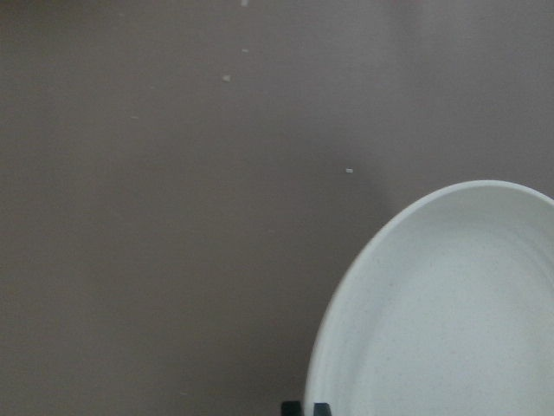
Query: Give me the direct distance from pixel (140, 396) to pixel (318, 355). (in millimetres) Return JSON.
Result: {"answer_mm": 141}
Query: Could you estimate how far pixel (318, 355) is from the camera (millimetres)? Return JSON.
Result: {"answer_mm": 179}
Query: Has pixel (235, 120) got more than 400 millimeters of space between it and the camera? Return JSON.
Result: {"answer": false}
